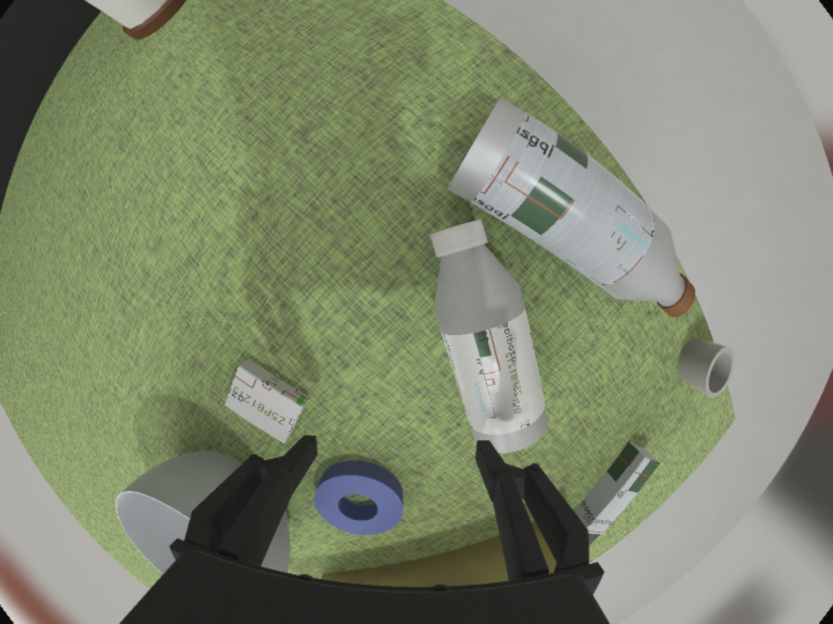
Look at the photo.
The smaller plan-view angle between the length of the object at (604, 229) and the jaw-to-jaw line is 27 degrees.
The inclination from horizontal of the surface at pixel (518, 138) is 3 degrees.
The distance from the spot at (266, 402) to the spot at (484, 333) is 15 cm.
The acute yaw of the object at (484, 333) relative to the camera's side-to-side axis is 72 degrees.
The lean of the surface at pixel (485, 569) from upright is 0 degrees.
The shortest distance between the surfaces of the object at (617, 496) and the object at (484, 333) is 12 cm.
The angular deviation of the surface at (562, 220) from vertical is 50 degrees.
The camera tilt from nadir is 10 degrees.
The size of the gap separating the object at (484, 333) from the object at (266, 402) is 10 cm.
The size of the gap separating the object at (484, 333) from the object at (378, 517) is 8 cm.
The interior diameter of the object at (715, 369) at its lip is 4 cm.
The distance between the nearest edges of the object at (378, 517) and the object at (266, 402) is 4 cm.
